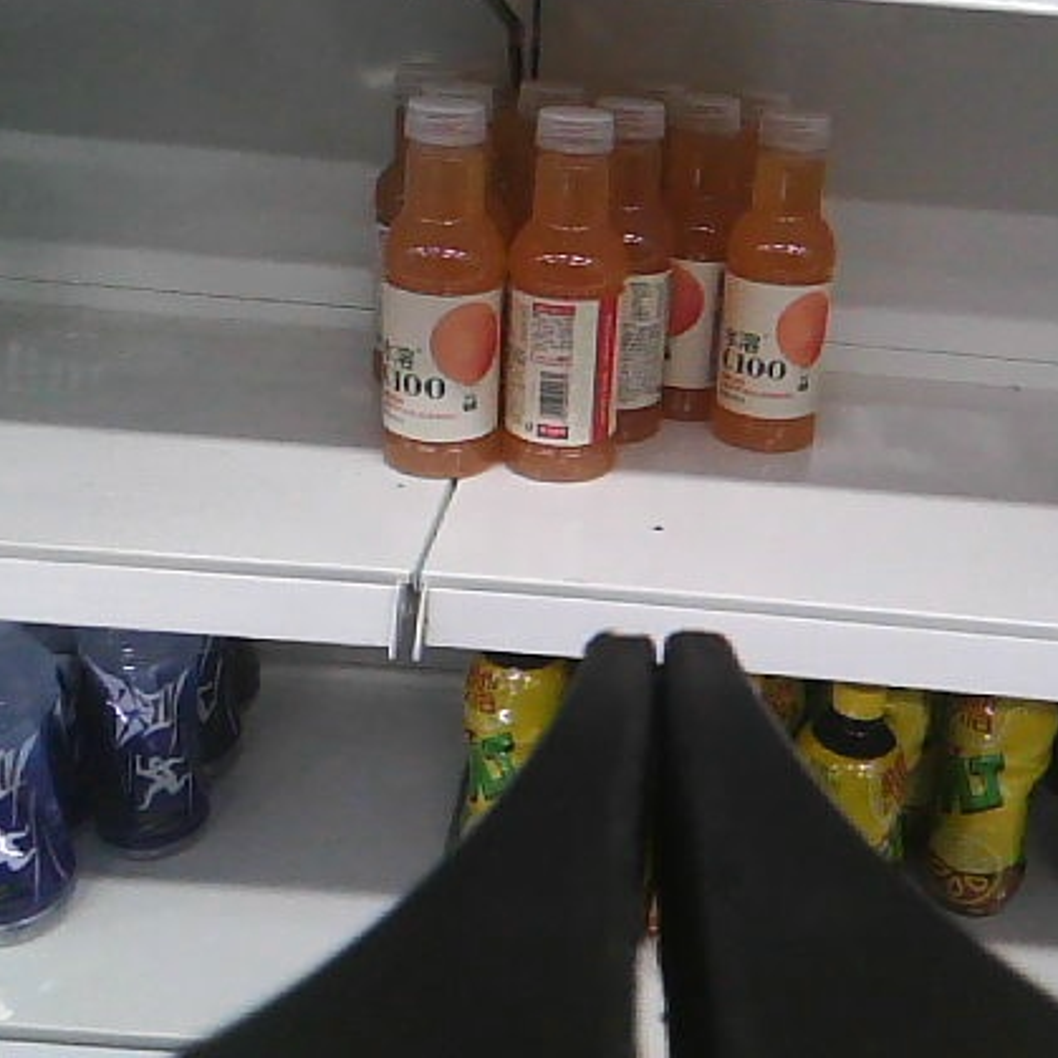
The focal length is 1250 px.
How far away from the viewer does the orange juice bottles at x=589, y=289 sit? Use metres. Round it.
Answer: 0.65 metres
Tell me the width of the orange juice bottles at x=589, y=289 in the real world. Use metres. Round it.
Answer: 0.06 metres
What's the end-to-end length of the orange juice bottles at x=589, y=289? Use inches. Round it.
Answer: 8 inches
